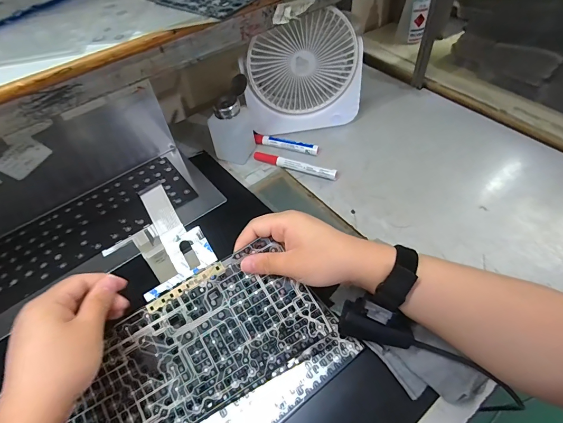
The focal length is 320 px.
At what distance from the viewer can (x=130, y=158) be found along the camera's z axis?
1.870 ft

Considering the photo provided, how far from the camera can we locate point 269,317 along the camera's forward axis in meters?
0.332

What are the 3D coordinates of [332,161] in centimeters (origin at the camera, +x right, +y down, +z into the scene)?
(8.5, -8.3, 53.2)

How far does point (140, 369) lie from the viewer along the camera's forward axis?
321mm

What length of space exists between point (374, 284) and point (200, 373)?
19.2cm

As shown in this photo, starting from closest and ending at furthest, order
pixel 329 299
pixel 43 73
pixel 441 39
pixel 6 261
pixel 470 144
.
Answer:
pixel 43 73, pixel 329 299, pixel 6 261, pixel 470 144, pixel 441 39

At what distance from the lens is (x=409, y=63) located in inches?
27.22

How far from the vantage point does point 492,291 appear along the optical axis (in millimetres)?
288

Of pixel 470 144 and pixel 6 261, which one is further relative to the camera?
pixel 470 144

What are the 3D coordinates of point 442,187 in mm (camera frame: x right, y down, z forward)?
(237, -35, 476)

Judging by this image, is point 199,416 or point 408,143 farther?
point 408,143

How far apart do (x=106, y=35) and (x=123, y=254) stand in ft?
0.880

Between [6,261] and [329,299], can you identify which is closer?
[329,299]

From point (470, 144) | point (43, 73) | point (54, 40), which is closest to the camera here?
point (43, 73)

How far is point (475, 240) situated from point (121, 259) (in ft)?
1.525

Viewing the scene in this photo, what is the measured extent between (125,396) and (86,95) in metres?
0.284

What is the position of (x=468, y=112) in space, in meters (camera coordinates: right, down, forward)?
(0.338, -0.179, 0.586)

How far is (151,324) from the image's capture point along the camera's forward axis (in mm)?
328

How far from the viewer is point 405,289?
0.299 m

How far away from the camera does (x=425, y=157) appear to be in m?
0.514

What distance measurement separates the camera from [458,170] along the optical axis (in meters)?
0.489

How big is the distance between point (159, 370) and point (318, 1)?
43.4 centimetres

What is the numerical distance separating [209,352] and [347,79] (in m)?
0.442
